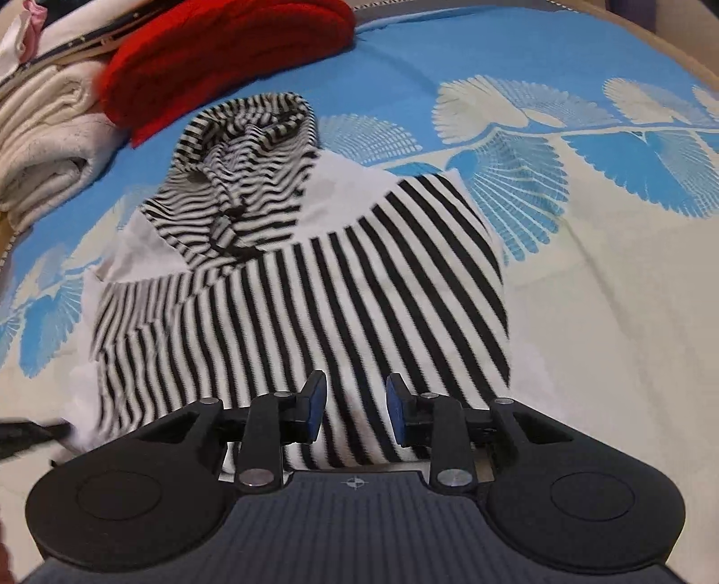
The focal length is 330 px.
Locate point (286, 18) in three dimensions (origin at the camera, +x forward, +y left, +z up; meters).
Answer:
(0.461, 0.133, 0.537)

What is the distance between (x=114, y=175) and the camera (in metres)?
0.55

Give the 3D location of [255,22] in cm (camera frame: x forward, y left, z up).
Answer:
(45.3, 19.1, 52.6)

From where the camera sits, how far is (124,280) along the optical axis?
32.4 cm

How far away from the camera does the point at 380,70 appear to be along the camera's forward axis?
1.524 feet

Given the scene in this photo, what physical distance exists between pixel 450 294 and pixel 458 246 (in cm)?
4.0

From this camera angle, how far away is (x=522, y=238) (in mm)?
243

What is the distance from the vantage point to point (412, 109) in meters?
0.38

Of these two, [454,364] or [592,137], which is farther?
[592,137]

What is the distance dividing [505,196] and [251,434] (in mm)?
280

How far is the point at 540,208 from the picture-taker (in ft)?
0.83

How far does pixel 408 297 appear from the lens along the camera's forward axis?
22.9cm

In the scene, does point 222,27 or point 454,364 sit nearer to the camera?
point 454,364

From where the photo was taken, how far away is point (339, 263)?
258 millimetres

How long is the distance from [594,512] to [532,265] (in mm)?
220

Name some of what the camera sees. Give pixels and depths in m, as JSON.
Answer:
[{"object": "red knitted garment", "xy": [225, 50], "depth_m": 0.493}]

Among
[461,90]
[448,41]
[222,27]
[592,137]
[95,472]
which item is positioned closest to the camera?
[95,472]

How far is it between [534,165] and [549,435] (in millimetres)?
295
